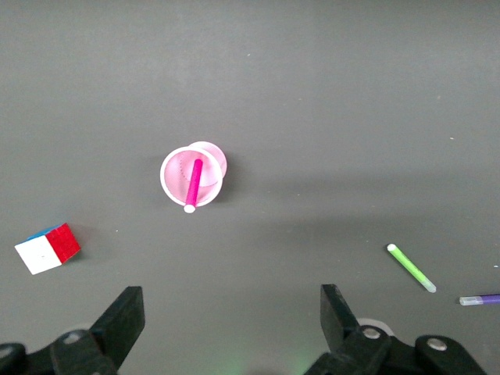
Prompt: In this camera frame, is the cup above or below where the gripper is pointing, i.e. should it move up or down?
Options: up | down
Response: up

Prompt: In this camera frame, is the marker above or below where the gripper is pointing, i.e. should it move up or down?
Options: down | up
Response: up

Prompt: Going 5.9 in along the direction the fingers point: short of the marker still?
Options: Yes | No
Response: Yes

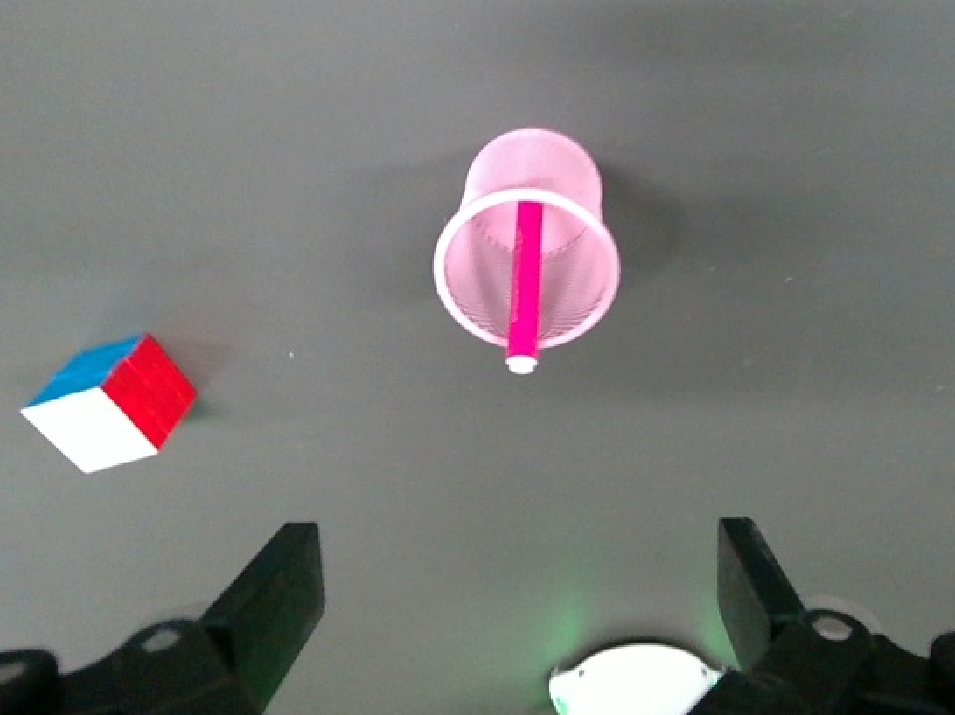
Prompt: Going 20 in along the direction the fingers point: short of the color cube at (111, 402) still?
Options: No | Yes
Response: No

